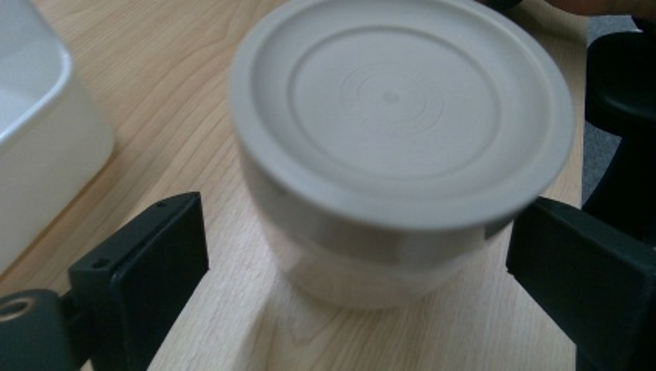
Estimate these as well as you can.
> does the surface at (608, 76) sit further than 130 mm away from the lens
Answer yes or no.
Yes.
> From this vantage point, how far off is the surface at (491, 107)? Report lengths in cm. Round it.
Approx. 8 cm.
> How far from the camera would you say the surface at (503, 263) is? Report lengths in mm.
Approx. 145 mm.
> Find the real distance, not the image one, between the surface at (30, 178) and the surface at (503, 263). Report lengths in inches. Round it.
Approx. 8 in.
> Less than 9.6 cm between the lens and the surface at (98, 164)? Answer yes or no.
No.
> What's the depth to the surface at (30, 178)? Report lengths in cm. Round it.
Approx. 12 cm.
